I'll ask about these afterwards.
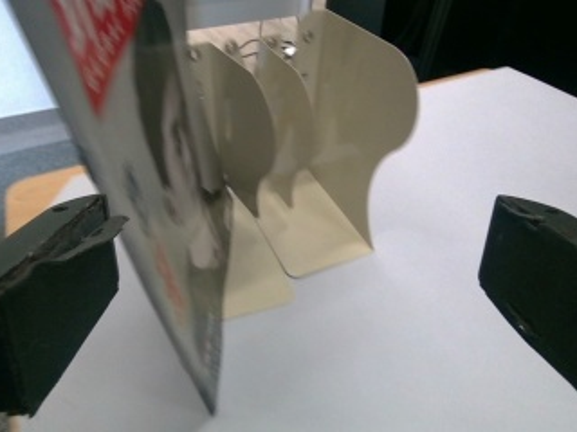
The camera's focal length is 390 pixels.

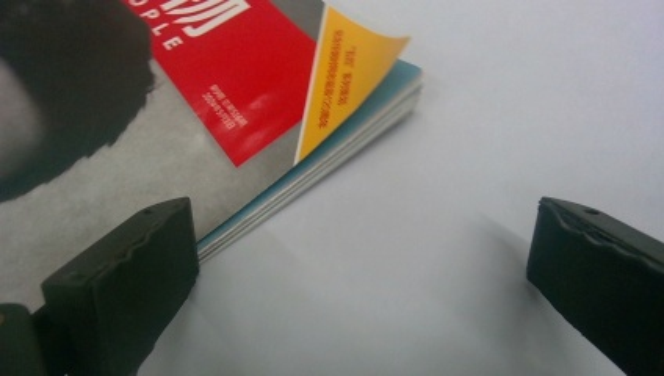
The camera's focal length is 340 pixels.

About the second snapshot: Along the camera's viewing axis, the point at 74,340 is 54 millimetres out.
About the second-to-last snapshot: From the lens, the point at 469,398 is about 273 millimetres away.
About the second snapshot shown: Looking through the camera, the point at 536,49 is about 135 millimetres away.
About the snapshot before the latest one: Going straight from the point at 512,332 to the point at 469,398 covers 73 millimetres.
